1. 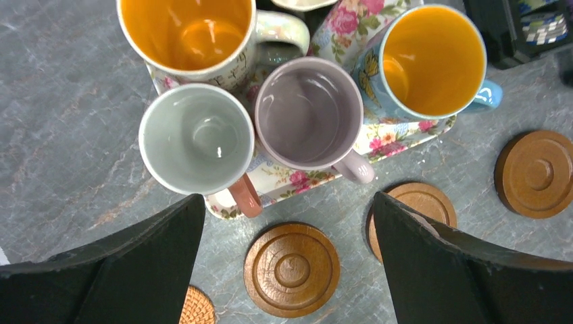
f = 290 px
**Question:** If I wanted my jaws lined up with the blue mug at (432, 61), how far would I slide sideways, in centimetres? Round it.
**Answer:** 13 to the right

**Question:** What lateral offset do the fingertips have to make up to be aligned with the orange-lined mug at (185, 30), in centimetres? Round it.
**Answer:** 10 to the left

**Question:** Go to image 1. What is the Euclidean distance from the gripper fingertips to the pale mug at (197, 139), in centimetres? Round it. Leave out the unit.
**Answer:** 18

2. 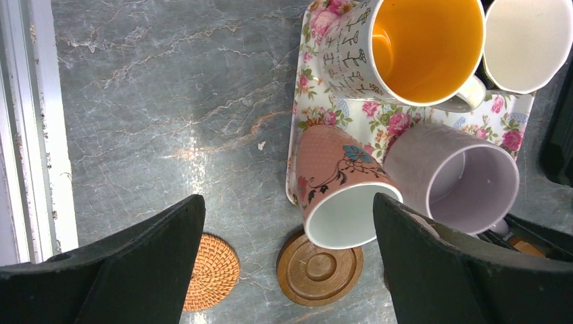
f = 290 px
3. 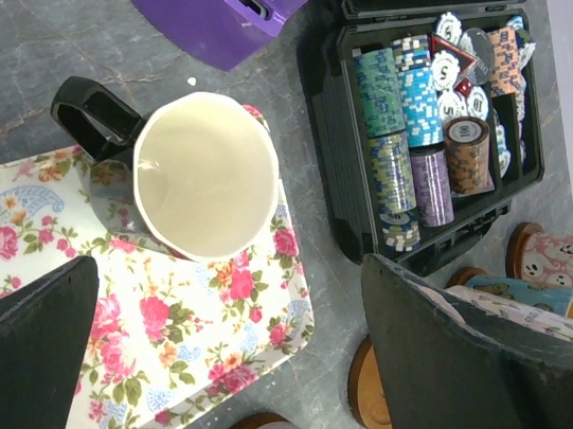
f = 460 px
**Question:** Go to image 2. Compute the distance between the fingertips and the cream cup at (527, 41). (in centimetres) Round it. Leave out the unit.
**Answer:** 25

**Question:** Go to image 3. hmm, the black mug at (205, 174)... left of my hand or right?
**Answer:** left

